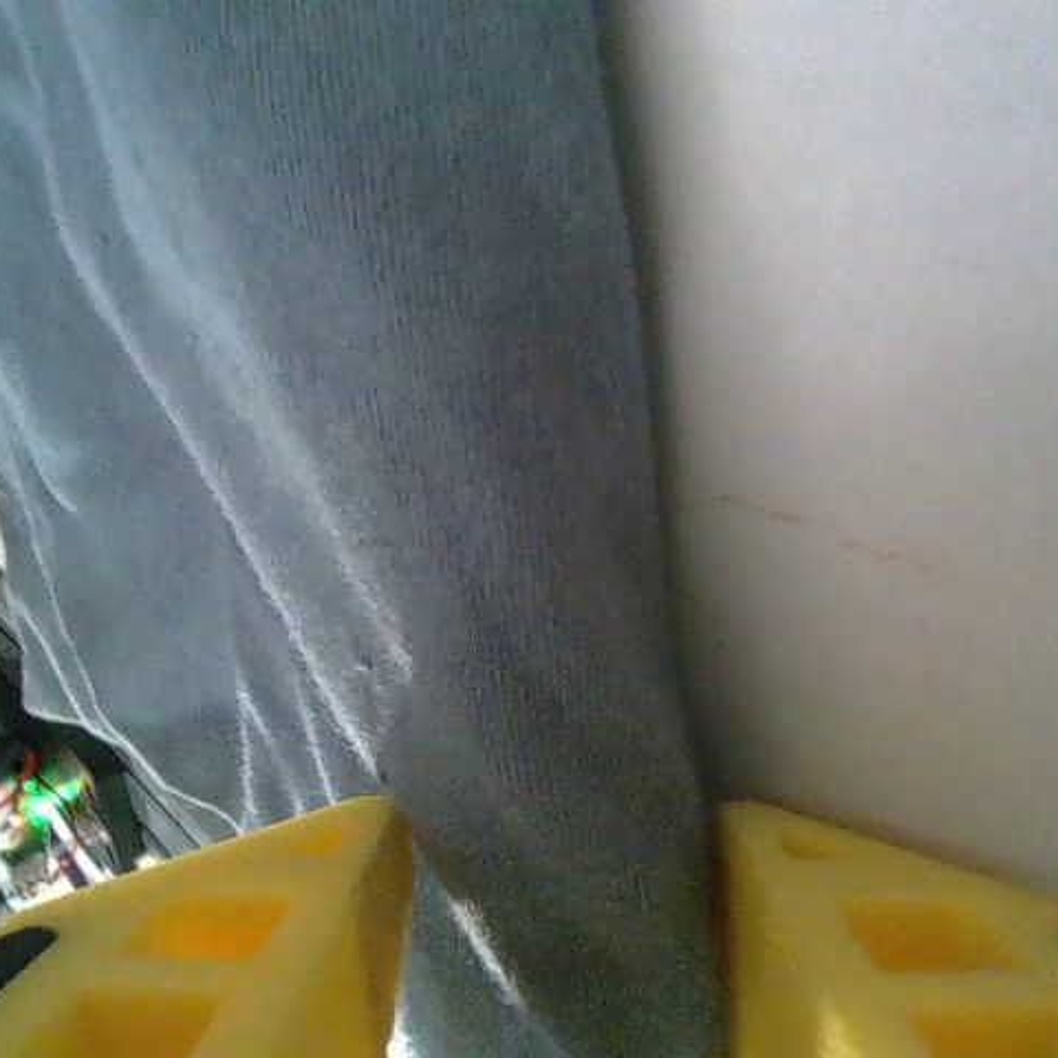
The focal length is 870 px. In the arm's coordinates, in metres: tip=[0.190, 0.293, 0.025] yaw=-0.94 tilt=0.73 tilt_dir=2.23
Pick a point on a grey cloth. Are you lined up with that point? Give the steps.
Grey cloth: pixel (261, 281)
Spot straight below the gripper: (561, 838)
Error right in the image ≈ -0.035 m
Error up in the image ≈ 0.055 m
Image right, in the arm's axes = (cos(yaw), sin(yaw)) = (cos(-0.94), sin(-0.94)) = (0.590, -0.808)
Image up, in the arm's axes = (-sin(yaw), cos(yaw)) = (0.808, 0.590)
Move = error right × image right + error up × image up = -0.035 × (0.590, -0.808) + 0.055 × (0.808, 0.590) = (0.024, 0.061) m
Target = tip + move = (0.190, 0.293) + (0.024, 0.061) = (0.214, 0.354) m
Length of the move = √(0.024² + 0.061²) = 0.066 m
Lined up (within 0.02 m)? 0.066 ≥ 0.02, so no
